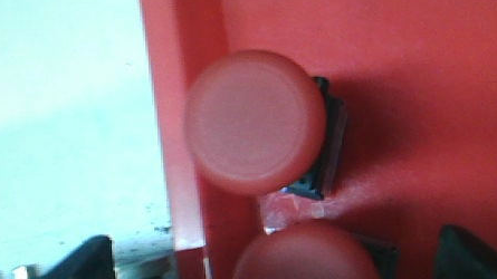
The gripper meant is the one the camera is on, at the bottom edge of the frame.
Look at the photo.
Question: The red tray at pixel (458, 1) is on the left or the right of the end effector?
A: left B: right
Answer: B

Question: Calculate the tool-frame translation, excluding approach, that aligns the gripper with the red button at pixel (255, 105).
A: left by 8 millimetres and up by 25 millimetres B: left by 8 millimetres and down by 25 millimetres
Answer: A

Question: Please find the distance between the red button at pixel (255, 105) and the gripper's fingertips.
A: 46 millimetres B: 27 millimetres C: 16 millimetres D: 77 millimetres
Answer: A

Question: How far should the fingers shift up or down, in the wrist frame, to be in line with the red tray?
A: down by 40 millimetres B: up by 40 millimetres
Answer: B

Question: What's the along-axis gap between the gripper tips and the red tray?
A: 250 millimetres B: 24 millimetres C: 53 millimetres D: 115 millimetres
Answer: D

